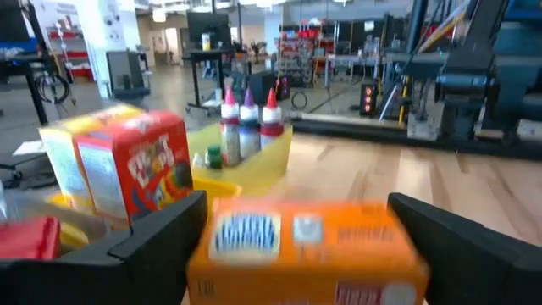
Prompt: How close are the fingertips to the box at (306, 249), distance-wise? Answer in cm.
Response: 2.9 cm.

